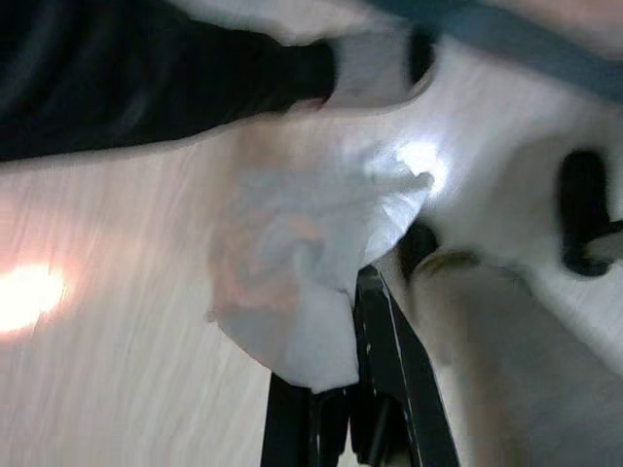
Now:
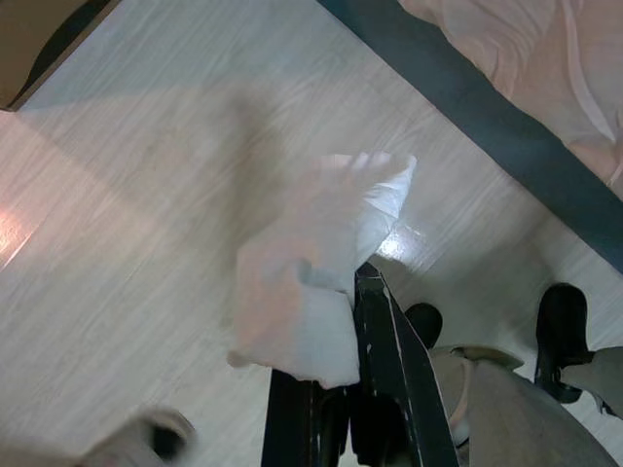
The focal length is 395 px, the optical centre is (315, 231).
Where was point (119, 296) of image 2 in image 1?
[142, 316]
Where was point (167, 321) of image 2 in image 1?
[194, 323]
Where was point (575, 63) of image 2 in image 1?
out of view
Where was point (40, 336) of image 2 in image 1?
[92, 373]
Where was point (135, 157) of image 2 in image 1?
[99, 183]
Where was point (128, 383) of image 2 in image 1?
[183, 388]
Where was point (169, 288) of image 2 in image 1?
[183, 293]
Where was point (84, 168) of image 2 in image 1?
[59, 212]
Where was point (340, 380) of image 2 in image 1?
on the gripper
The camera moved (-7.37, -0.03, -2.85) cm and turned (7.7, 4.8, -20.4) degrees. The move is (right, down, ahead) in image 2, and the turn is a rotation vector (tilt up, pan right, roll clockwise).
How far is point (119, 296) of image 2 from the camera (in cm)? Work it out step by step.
Match in image 1: (142, 316)
Lens distortion: small
Corrected for the turn = (142, 316) rotated by (-7.7, -4.8, 20.4) degrees = (66, 300)
Shift in x = 66 - 119 = -53 px
Pixels from centre = 66 - 315 = -249 px
Depth = (focal length × move right - pixels from centre × move ahead) / shift = (395 × (-7.37) - (-249) × (-2.85)) / (-53) = (-2911.15 - 709.65) / (-53) = -3620.8 / (-53) = 68.3 cm
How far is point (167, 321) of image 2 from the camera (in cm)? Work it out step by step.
Match in image 1: (194, 323)
Lens distortion: small
Corrected for the turn = (194, 323) rotated by (-7.7, -4.8, 20.4) degrees = (116, 326)
Shift in x = 116 - 167 = -51 px
Pixels from centre = 116 - 315 = -199 px
Depth = (focal length × move right - pixels from centre × move ahead) / shift = (395 × (-7.37) - (-199) × (-2.85)) / (-51) = (-2911.15 - 567.15) / (-51) = -3478.3 / (-51) = 68.2 cm
